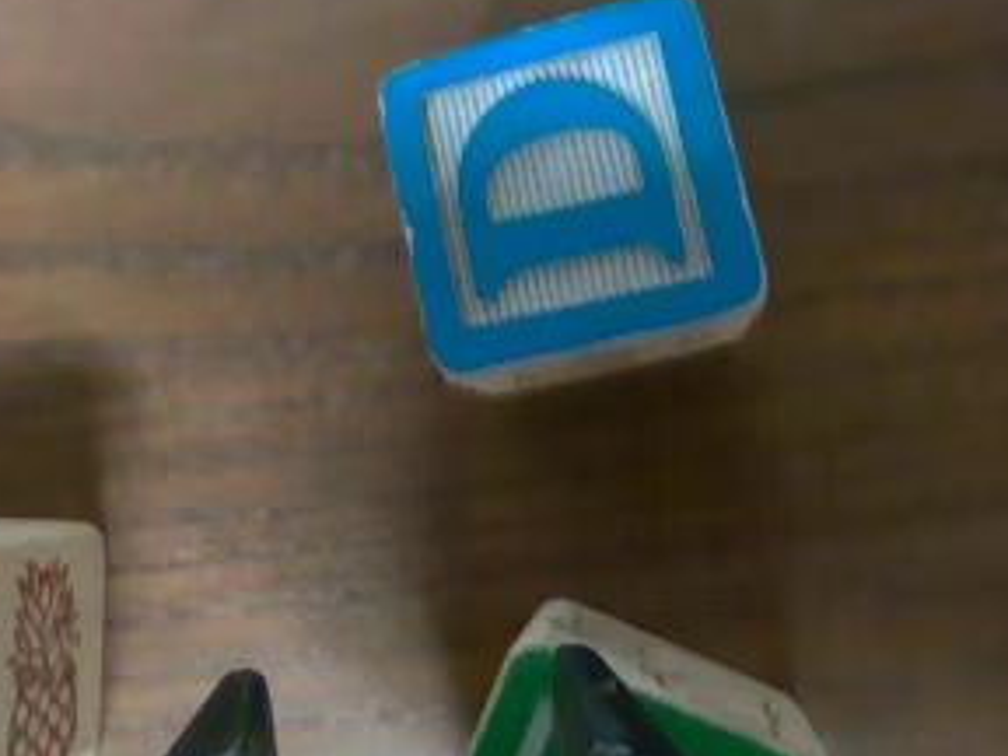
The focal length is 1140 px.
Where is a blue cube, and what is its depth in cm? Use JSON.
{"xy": [568, 166], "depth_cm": 10.3}
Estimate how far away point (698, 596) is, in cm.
12.5
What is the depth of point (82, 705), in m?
0.136
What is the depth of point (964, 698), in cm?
11.8
